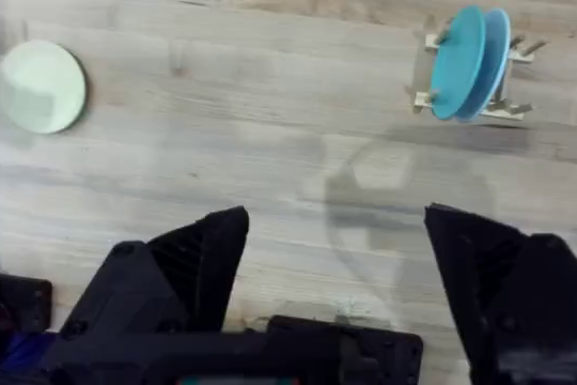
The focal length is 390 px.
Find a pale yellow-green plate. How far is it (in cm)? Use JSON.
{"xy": [41, 81], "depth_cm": 49.7}
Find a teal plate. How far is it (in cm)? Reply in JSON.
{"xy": [461, 51], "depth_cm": 40.1}
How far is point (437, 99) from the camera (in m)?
0.441
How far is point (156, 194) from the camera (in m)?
0.505
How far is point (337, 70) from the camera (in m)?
0.480
